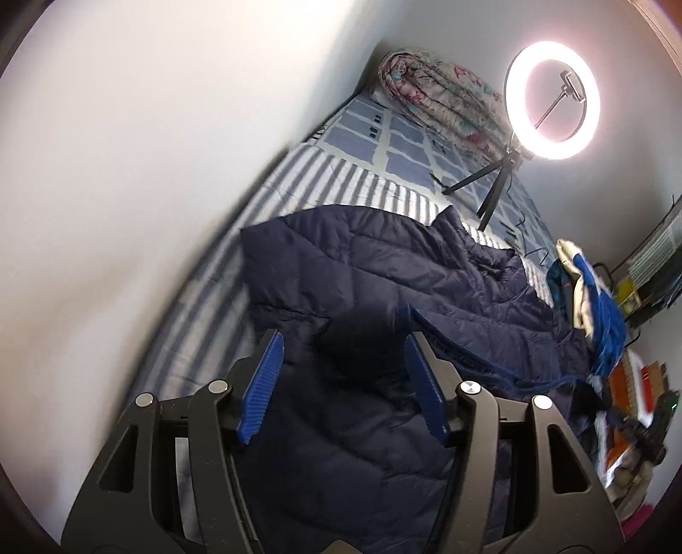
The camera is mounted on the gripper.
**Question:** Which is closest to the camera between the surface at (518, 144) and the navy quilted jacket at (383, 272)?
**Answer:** the navy quilted jacket at (383, 272)

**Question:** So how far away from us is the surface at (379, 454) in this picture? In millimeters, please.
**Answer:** 165 mm

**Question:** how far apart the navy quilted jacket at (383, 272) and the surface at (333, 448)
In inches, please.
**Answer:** 7.4 in

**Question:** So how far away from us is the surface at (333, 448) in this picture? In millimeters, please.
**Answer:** 157 mm

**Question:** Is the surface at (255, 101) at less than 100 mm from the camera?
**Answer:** no

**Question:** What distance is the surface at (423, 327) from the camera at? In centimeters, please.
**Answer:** 23.1 cm

